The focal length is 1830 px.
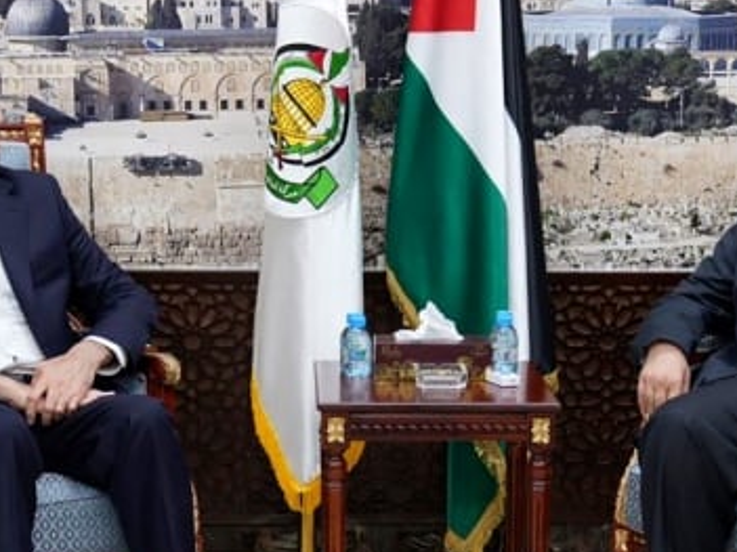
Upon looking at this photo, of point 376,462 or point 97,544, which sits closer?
point 97,544

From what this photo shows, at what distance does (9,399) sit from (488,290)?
1139mm

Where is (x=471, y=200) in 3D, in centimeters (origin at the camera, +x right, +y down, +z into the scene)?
(23, -17, 410)

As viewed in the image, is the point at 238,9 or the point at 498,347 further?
the point at 238,9

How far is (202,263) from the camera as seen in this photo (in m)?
4.42

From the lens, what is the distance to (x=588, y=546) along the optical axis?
14.9 ft

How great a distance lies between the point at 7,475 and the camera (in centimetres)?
328

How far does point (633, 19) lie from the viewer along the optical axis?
173 inches

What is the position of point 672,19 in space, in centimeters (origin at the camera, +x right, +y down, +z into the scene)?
(73, -62, 440)

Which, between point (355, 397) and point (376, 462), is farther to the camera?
point (376, 462)

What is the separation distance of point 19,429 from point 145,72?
1.25m

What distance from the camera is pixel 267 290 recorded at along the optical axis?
412 centimetres

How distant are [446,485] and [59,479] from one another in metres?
1.29

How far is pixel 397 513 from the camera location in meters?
4.50

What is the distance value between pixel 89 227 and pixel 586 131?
1213 mm

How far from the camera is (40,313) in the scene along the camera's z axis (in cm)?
373

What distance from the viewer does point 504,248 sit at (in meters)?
4.08

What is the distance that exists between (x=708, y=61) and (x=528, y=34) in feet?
1.46

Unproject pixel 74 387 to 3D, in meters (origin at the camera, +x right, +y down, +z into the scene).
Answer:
(-0.56, 0.21, 3.53)

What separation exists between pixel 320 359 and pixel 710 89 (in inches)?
47.0

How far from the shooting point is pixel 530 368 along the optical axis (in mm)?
3806
